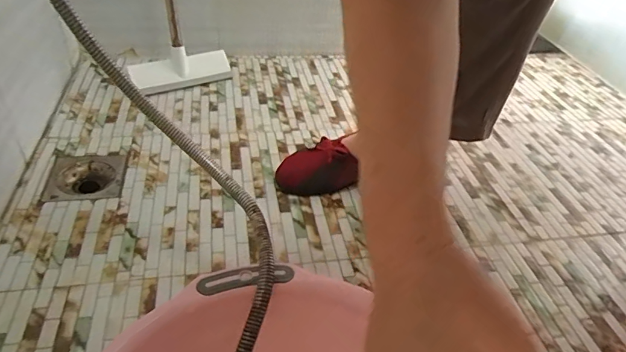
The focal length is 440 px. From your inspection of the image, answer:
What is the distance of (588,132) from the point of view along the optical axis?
34.11 inches

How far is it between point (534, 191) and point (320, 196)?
1.140 ft

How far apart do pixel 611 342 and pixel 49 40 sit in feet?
3.202

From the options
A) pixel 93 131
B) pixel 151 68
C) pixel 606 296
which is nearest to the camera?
pixel 606 296

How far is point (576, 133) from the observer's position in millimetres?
860

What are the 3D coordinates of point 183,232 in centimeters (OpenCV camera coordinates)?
(-17.2, 7.5, 58.5)

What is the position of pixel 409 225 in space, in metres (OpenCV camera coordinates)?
(0.044, 0.023, 0.202)

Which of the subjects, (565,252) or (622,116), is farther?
(622,116)

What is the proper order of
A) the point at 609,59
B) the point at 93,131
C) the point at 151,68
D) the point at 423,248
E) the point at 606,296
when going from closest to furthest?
the point at 423,248 < the point at 606,296 < the point at 93,131 < the point at 151,68 < the point at 609,59

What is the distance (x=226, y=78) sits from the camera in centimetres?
92.4

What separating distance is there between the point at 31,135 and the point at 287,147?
40.8 centimetres

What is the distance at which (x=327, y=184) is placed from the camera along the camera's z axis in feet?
2.210

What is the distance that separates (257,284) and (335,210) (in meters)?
0.269

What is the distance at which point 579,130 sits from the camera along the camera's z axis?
866 millimetres

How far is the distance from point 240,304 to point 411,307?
0.796ft

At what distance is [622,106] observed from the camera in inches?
37.90

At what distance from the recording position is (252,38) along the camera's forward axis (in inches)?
39.70

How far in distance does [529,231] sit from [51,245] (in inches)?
25.40

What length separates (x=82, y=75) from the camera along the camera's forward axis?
897 millimetres

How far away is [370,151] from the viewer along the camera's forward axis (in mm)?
233

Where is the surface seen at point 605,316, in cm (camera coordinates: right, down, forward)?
(35.5, 17.1, 53.5)

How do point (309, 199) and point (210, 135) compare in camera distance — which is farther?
point (210, 135)

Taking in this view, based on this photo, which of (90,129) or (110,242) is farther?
(90,129)
